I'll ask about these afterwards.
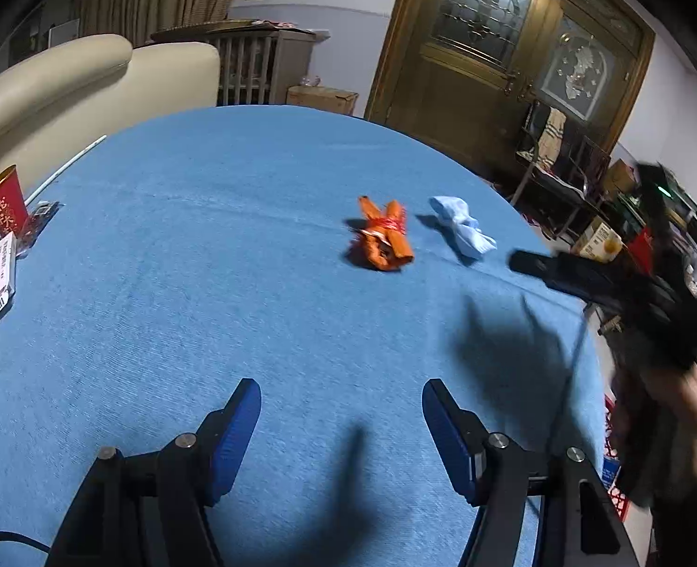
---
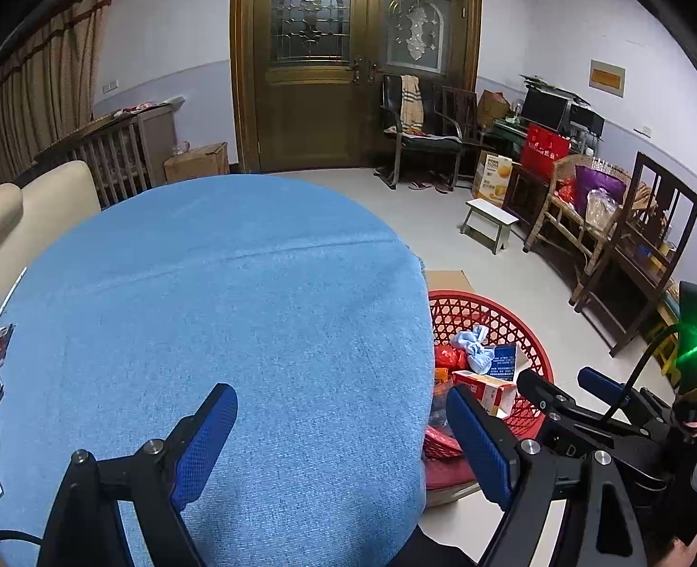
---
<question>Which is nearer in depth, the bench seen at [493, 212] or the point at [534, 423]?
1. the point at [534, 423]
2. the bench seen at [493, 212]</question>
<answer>1</answer>
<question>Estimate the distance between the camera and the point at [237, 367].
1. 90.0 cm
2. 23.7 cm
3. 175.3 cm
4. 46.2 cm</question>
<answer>2</answer>
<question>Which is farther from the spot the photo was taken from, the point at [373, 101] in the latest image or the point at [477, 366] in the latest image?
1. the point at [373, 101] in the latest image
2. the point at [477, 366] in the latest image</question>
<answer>1</answer>
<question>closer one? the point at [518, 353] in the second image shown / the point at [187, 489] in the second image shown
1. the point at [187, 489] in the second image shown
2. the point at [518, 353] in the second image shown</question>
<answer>1</answer>
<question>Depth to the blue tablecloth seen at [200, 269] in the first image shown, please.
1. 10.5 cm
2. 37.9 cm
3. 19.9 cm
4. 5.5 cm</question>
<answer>3</answer>
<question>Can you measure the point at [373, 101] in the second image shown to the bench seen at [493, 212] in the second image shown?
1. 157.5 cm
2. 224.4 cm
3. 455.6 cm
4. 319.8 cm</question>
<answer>1</answer>
